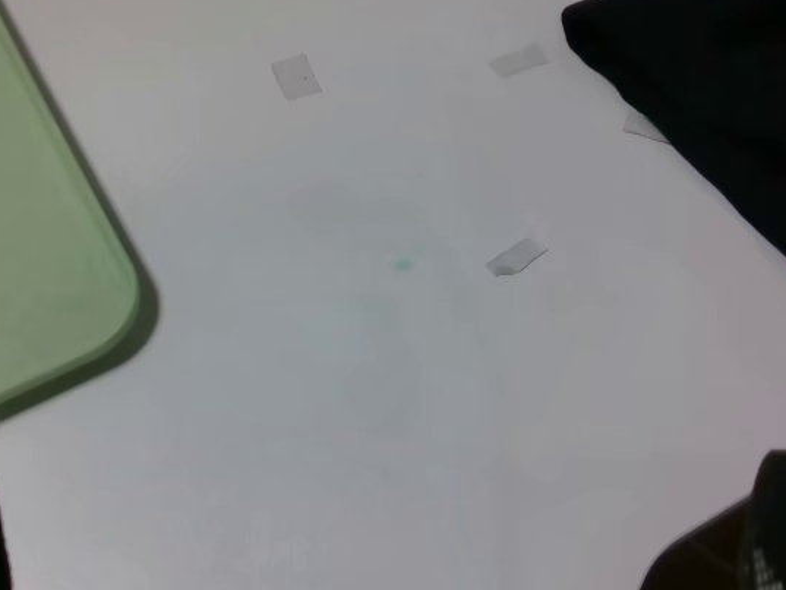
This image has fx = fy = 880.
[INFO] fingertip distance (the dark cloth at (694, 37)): 16.6 inches
